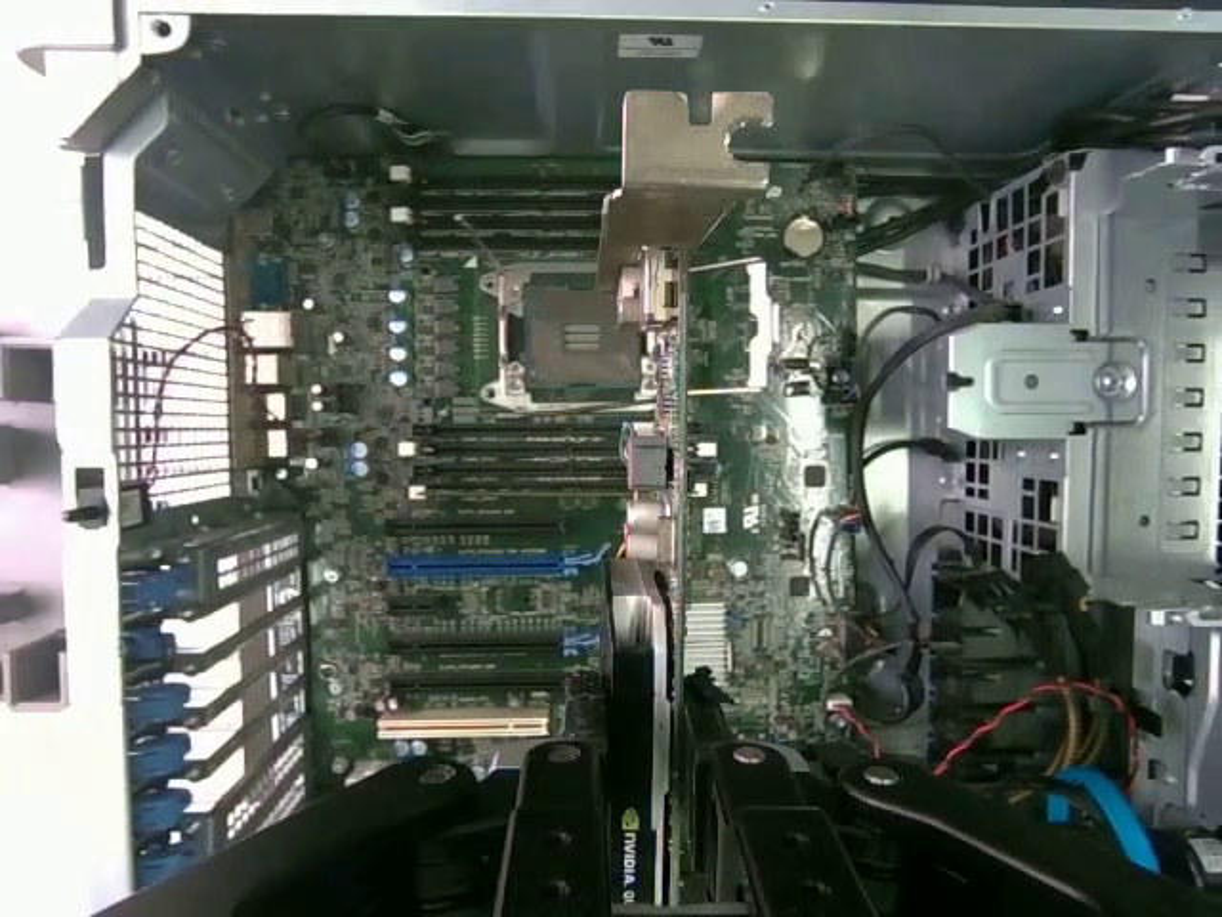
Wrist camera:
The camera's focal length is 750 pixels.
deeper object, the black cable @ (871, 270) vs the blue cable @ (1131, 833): the black cable
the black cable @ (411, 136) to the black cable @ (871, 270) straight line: 24.1 cm
